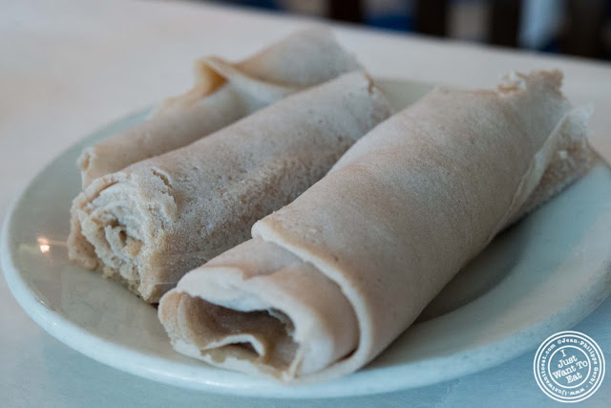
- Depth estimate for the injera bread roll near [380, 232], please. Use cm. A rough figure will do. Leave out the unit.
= 27
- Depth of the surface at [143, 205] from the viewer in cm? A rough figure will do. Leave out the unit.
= 29
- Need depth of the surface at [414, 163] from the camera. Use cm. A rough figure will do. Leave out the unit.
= 30
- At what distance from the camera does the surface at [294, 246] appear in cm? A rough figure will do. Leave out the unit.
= 26
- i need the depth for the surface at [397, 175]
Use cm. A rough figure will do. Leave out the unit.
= 29
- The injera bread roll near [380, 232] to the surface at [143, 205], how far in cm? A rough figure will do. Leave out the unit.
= 7
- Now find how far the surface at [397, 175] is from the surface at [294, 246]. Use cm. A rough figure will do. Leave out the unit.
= 5
